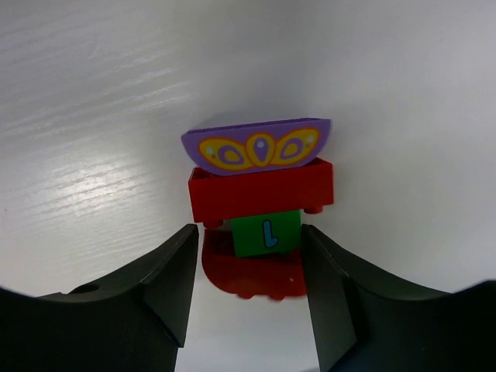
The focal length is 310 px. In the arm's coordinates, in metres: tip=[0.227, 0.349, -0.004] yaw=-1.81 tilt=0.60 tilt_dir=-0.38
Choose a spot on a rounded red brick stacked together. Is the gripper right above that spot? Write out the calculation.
Rounded red brick stacked together: at (260, 186)
Going straight down, the gripper lands at: (247, 234)
Gap right in the picture: about 0.004 m
Gap up in the picture: about 0.027 m
Picture right, in the arm's axes = (cos(yaw), sin(yaw)) = (cos(-1.81), sin(-1.81)) = (-0.237, -0.972)
Picture up, in the arm's axes = (-sin(yaw), cos(yaw)) = (0.972, -0.237)
Move = gap right * picture right + gap up * picture up = 0.004 * (-0.237, -0.972) + 0.027 * (0.972, -0.237) = (0.025, -0.010) m
Target = tip + move = (0.227, 0.349) + (0.025, -0.010) = (0.252, 0.339) m
Distance to move = sqrt(0.025^2 + (-0.010)^2) = 0.027 m
Lined up (within 0.02 m)? 0.027 >= 0.02, so no
